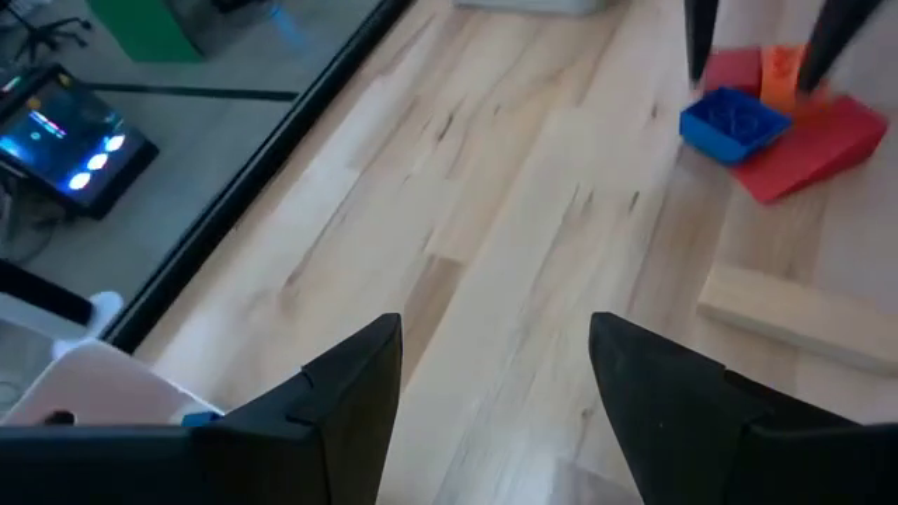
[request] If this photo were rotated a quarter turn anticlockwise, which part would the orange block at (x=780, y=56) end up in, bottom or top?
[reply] top
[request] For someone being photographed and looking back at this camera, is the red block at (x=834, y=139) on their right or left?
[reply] left
